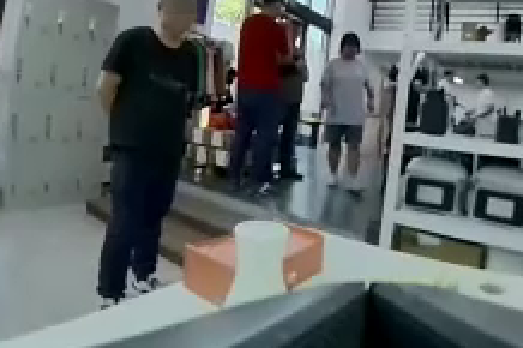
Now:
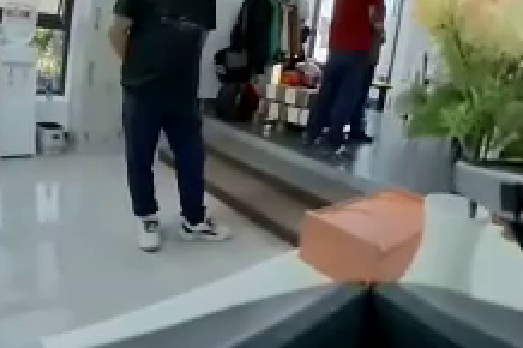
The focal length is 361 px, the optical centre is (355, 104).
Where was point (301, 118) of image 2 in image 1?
[225, 161]
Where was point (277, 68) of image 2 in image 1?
[204, 111]
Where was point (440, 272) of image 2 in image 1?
[255, 285]
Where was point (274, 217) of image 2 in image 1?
hidden
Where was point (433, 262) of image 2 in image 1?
[248, 278]
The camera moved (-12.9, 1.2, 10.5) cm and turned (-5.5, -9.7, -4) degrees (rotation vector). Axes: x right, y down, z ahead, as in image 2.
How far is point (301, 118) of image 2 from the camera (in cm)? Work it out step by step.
Same point in image 1: (225, 161)
Lens distortion: small
With the camera's turn undone = (225, 161) rotated by (5.5, 9.7, 4) degrees = (289, 117)
Parallax in x = 289 - 301 = -12 px
Pixels from centre = 289 - 355 = -66 px
Depth = (focal length × move right - pixels from centre × move ahead) / parallax = (361 × (-12.9) - (-66) × 10.5) / (-12) = (-4656.9 - (-693)) / (-12) = -3963.9 / (-12) = 330.3 cm
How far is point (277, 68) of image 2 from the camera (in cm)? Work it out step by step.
Same point in image 1: (204, 111)
Lens distortion: too large to triangulate
Depth ≈ 409.3 cm
